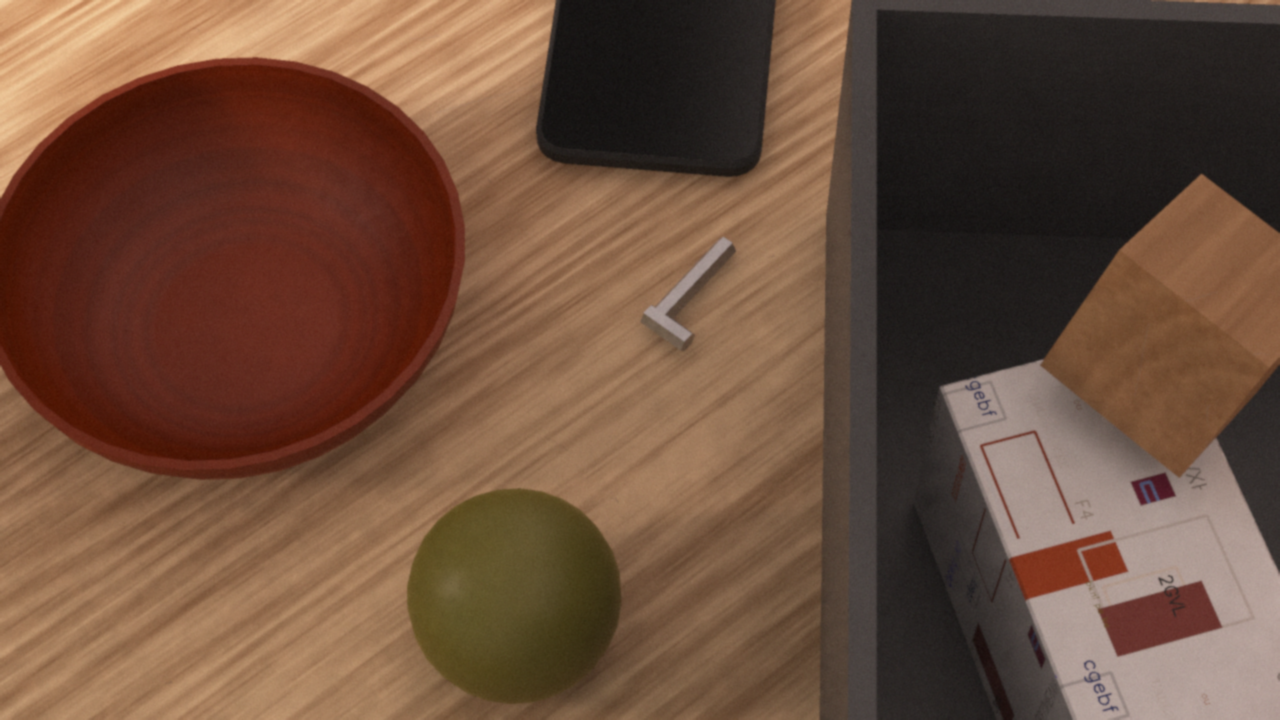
<question>Which one is closer to the lens, the hex key at <684, 294> or the cube at <1178, 326>, in this image?</question>
<answer>cube</answer>
<question>Is the camera closer to the ball at <514, 595> than to the bowl at <227, 267>? Return a boolean.</question>
<answer>True</answer>
<question>Give the depth of the spot at pixel <451, 671> relative to the camera. In metres, please.</question>
<answer>0.624</answer>
<question>Depth-wise, which is further back, the spot at pixel <1124, 443> or the spot at pixel <1018, 291>?</question>
<answer>spot at pixel <1018, 291></answer>
<question>How far is the spot at pixel <220, 233> from where the picture was taken? In metres, please.</question>
<answer>0.735</answer>
<question>Determine whether the spot at pixel <190, 616> is positioned at a distance of less than 1 meter from the camera. Return a boolean.</question>
<answer>True</answer>
